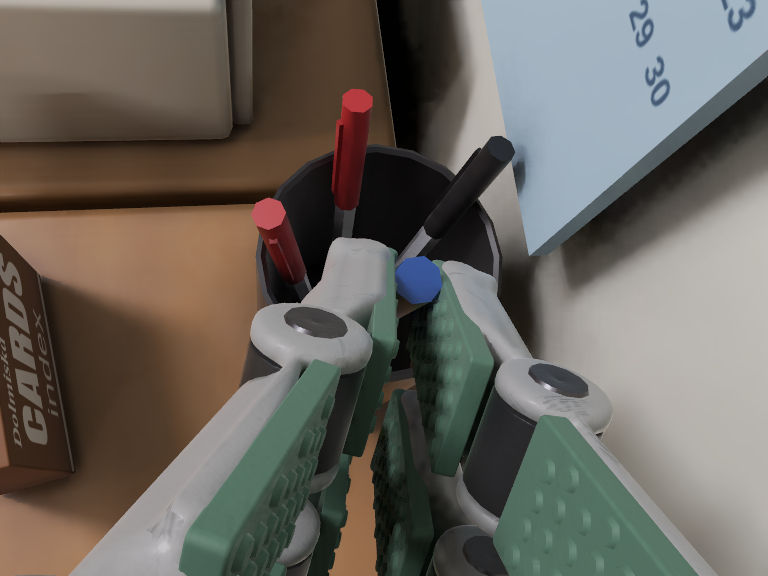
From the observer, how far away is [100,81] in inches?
10.79

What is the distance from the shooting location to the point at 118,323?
0.300 metres

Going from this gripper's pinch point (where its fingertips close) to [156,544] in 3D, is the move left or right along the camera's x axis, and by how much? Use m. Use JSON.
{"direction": "left", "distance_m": 0.017}

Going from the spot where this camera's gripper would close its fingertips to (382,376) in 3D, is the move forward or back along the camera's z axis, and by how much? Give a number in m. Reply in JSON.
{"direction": "back", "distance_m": 0.034}

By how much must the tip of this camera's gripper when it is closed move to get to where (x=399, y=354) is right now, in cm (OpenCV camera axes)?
(0.7, 1.0, 18.7)

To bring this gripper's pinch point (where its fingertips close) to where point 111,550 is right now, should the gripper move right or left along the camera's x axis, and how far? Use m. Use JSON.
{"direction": "left", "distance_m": 0.020}

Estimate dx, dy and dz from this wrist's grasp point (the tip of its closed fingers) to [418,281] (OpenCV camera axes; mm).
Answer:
(6, -23, -6)

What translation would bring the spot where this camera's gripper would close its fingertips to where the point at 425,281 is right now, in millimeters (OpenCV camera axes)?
(7, -23, -6)

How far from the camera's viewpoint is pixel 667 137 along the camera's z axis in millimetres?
134

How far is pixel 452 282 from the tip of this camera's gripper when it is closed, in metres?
0.026

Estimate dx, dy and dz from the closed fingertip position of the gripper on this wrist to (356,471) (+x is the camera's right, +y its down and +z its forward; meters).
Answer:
(-0.012, 0.061, 0.173)

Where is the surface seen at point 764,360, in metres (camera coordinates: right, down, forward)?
(0.080, 0.015, 0.140)

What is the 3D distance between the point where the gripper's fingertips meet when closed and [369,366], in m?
0.036

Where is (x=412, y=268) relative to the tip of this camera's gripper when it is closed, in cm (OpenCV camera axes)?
(0.5, -2.5, -0.6)

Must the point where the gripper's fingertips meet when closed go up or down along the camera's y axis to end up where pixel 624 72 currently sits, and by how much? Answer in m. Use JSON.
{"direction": "up", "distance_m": 0.069}

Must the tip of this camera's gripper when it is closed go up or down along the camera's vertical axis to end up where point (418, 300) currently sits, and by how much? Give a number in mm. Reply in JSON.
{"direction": "up", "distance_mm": 19}

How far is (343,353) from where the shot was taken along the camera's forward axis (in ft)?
0.268
